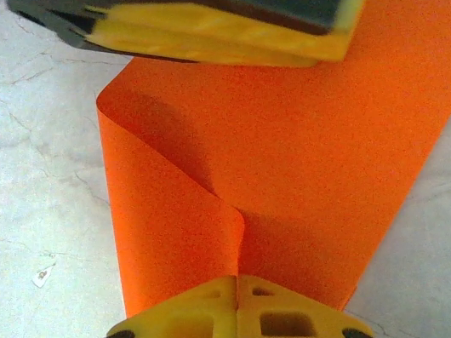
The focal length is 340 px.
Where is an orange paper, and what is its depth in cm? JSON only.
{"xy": [314, 152], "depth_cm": 9.1}
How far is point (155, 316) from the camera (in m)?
0.069
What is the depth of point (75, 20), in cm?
6.5
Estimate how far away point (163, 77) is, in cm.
11.1
